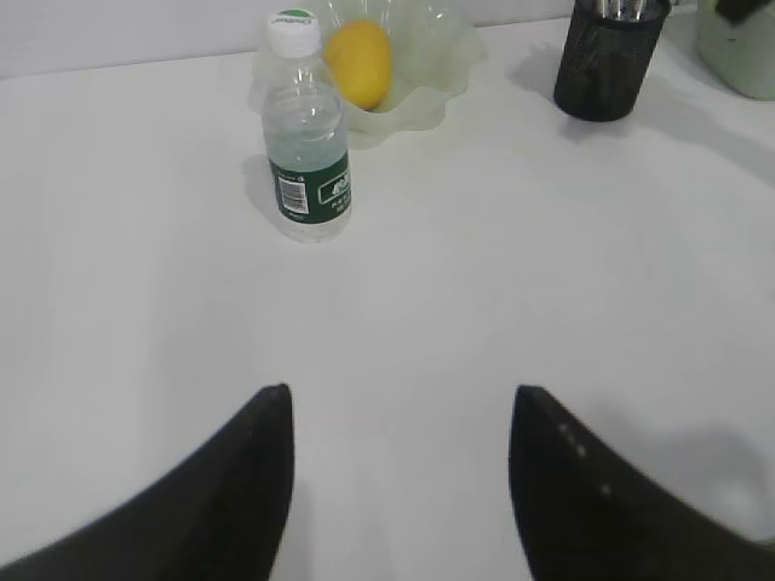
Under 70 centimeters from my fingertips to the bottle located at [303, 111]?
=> yes
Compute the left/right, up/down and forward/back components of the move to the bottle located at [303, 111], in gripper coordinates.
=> 6.1 centimeters left, 3.1 centimeters up, 30.6 centimeters forward
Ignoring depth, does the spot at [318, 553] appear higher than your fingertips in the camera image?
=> no
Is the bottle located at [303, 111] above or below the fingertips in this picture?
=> above
